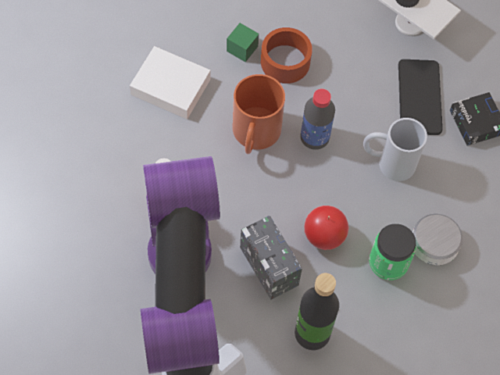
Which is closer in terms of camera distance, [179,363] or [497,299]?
[179,363]

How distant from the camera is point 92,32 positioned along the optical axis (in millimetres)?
2050

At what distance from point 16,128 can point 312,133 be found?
53.1 centimetres

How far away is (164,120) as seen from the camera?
197.1 centimetres

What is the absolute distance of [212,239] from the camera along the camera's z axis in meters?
1.870

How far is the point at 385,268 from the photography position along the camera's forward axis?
180.2 centimetres

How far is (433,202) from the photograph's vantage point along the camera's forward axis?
191.5 cm

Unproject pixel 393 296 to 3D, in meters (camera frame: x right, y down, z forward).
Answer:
(0.242, 0.184, 1.835)

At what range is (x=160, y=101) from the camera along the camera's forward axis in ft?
6.428

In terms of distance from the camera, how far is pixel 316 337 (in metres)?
1.730

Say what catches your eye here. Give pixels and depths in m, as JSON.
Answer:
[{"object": "bottle", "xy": [317, 120], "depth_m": 1.864}, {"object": "jar", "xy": [392, 251], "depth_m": 1.768}]

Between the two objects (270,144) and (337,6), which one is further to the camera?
(337,6)

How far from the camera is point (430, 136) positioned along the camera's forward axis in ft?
6.477

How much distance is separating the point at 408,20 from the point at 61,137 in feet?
2.199

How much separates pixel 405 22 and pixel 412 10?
66 millimetres

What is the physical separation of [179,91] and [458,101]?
0.507 metres

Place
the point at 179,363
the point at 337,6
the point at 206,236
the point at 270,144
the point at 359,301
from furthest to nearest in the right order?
the point at 337,6 > the point at 270,144 > the point at 359,301 > the point at 206,236 > the point at 179,363

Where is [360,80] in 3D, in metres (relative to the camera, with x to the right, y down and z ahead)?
(0.206, -0.199, 2.022)
